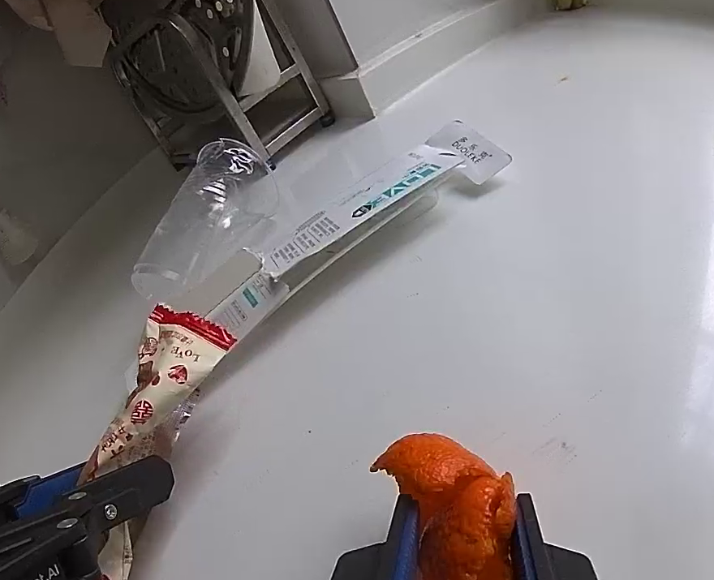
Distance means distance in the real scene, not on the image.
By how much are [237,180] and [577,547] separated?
0.260 m

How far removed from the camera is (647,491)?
0.382 feet

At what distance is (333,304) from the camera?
0.238 m

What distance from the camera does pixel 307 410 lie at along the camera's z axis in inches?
7.77

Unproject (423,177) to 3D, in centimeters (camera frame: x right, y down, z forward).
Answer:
(3.1, -5.6, 24.2)

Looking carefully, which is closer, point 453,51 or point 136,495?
point 136,495

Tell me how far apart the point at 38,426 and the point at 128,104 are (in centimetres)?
36.2

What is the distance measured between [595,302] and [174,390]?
163 millimetres

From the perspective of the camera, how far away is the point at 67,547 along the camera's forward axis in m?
0.104

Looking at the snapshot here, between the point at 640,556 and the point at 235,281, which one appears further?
the point at 235,281

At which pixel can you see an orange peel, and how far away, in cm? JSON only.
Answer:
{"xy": [463, 535], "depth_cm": 9.0}

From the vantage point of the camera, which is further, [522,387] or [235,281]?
[235,281]

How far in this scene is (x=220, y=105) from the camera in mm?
386

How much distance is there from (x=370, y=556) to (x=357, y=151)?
311 millimetres

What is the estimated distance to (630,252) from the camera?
0.184 m

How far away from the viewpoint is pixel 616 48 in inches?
13.79

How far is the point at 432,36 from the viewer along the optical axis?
1.324ft

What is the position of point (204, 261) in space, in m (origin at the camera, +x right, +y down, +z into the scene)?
(-0.088, -0.019, 0.279)
